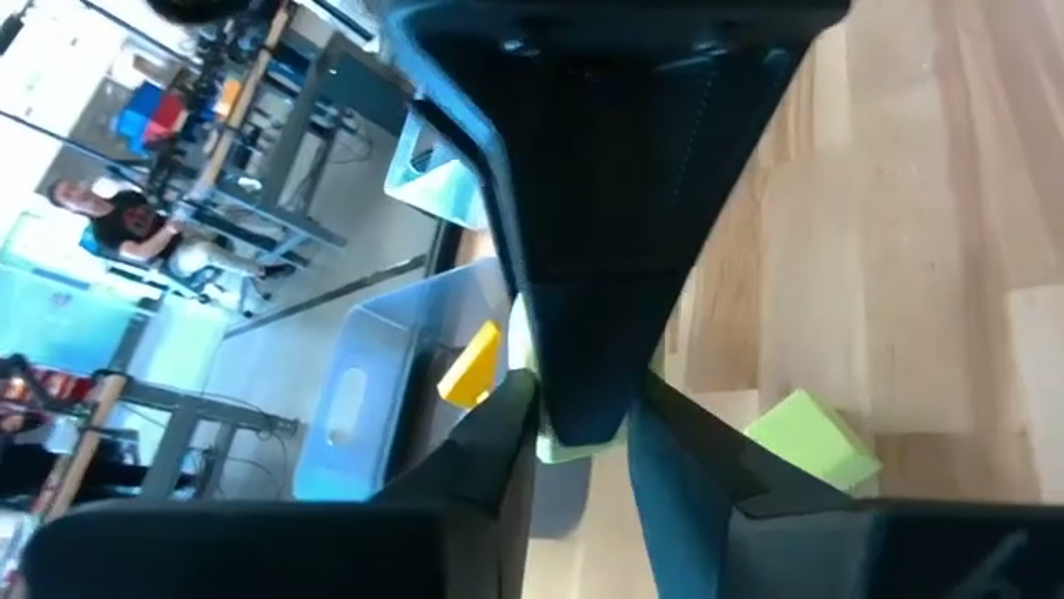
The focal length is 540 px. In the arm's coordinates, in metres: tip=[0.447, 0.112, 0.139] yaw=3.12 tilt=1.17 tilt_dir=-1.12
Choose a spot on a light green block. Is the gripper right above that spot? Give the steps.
Light green block: at (800, 430)
Going straight down, the gripper lands at: (864, 520)
Offset right in the picture ≈ -0.002 m
Offset up in the picture ≈ 0.026 m
Picture right, in the arm's axes = (cos(yaw), sin(yaw)) = (cos(3.12), sin(3.12)) = (-1.000, 0.022)
Picture up, in the arm's axes = (-sin(yaw), cos(yaw)) = (-0.022, -1.000)
Move = offset right × picture right + offset up × picture up = -0.002 × (-1.000, 0.022) + 0.026 × (-0.022, -1.000) = (0.001, -0.026) m
Target = tip + move = (0.447, 0.112) + (0.001, -0.026) = (0.448, 0.086) m
Distance to move = √(0.001² + (-0.026)²) = 0.026 m
Lined up (within 0.02 m)? 0.026 ≥ 0.02, so no
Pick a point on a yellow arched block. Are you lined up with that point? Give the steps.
Yellow arched block: at (463, 388)
Going straight down, the gripper lands at: (864, 520)
Offset right in the picture ≈ -0.201 m
Offset up in the picture ≈ 0.112 m
Picture right, in the arm's axes = (cos(yaw), sin(yaw)) = (cos(3.12), sin(3.12)) = (-1.000, 0.022)
Picture up, in the arm's axes = (-sin(yaw), cos(yaw)) = (-0.022, -1.000)
Move = offset right × picture right + offset up × picture up = -0.201 × (-1.000, 0.022) + 0.112 × (-0.022, -1.000) = (0.199, -0.116) m
Target = tip + move = (0.447, 0.112) + (0.199, -0.116) = (0.646, -0.004) m
Distance to move = √(0.199² + (-0.116)²) = 0.230 m
Lined up (within 0.02 m)? 0.230 ≥ 0.02, so no
